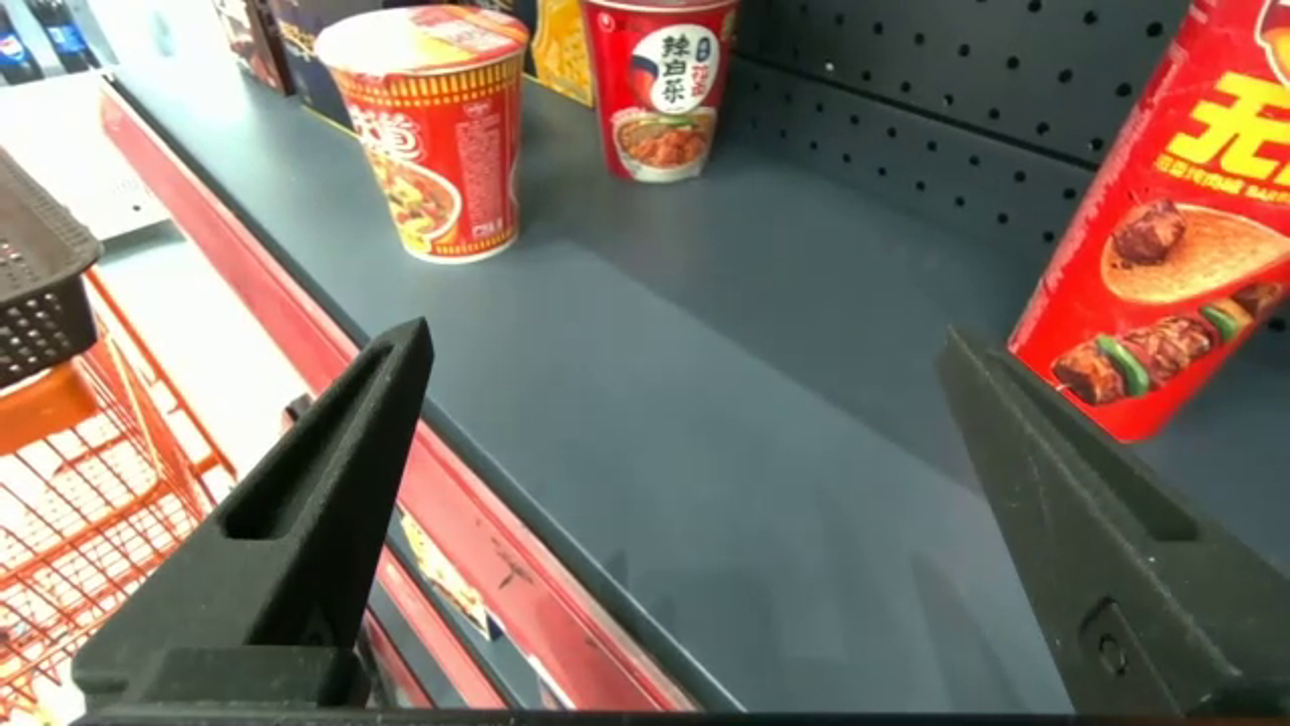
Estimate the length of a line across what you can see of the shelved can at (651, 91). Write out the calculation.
True size ~ 7.7 cm
Opposite edges: (597, 91), (722, 91)
Size in pixels = 722 - 597 = 125 px
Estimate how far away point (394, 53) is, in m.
0.31
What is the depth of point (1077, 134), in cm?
33.7
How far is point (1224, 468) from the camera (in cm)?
27.4
